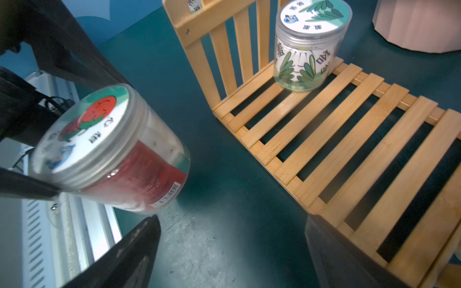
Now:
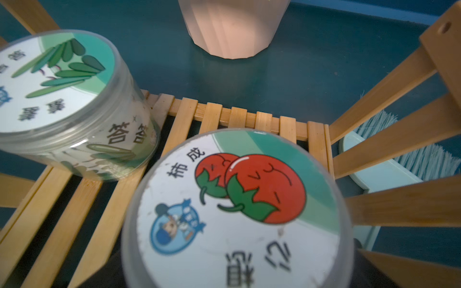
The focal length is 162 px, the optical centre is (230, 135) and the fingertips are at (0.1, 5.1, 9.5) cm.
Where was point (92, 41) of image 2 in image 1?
[339, 1]
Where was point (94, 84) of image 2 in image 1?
[336, 22]
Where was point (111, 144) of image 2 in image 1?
[316, 62]
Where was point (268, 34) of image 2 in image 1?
out of view
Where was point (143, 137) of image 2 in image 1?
[324, 70]
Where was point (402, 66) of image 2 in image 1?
out of view
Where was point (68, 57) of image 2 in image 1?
[324, 7]
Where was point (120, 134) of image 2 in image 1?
[323, 58]
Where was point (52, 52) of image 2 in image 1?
[316, 4]
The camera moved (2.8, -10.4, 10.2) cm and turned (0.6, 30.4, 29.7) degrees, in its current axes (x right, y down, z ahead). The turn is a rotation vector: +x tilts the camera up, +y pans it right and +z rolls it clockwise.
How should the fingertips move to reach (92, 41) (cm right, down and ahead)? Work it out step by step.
In image 1: (339, 1)
Lens distortion: small, but non-square pixels can throw off triangulation
Estimated depth: about 11.1 cm
Right of the camera: about -9.6 cm
Down from the camera: about -6.0 cm
From the fingertips = (right, down, depth) - fingertips = (-9.6, -6.0, 11.1) - (0.1, 5.1, 9.5) = (-9.7, -11.1, 1.6) cm
Between the fingers? no
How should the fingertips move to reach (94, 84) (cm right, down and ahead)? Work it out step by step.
In image 1: (336, 22)
Lens distortion: small, but non-square pixels can throw off triangulation
Estimated depth: about 9.8 cm
Right of the camera: about -8.4 cm
Down from the camera: about -2.9 cm
From the fingertips = (right, down, depth) - fingertips = (-8.4, -2.9, 9.8) - (0.1, 5.1, 9.5) = (-8.5, -8.0, 0.3) cm
Between the fingers? no
